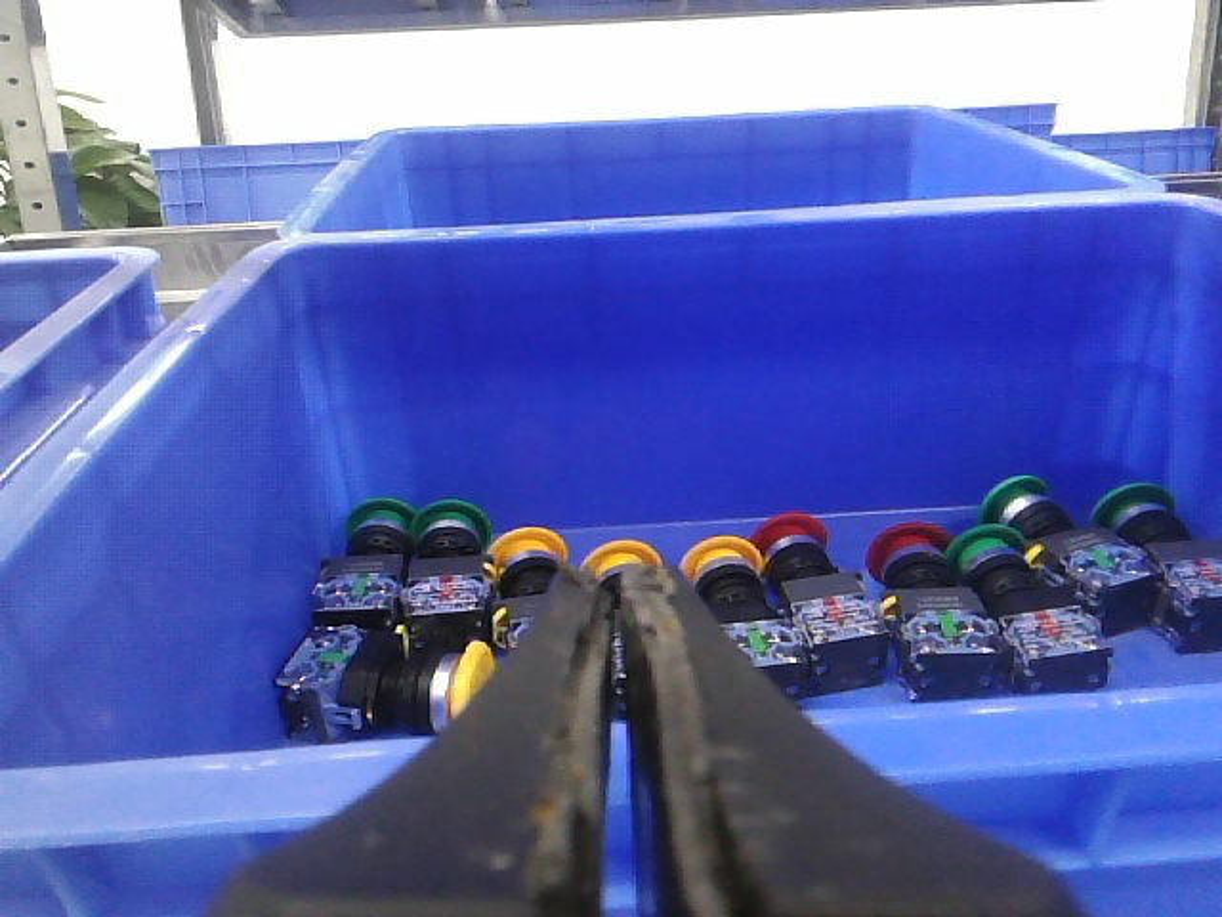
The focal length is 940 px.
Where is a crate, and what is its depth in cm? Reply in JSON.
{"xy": [455, 176], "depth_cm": 69.6}
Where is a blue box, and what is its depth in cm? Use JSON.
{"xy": [655, 381], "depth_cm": 44.7}
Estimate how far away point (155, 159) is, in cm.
134.5
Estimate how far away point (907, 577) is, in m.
0.402
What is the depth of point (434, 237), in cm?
41.4
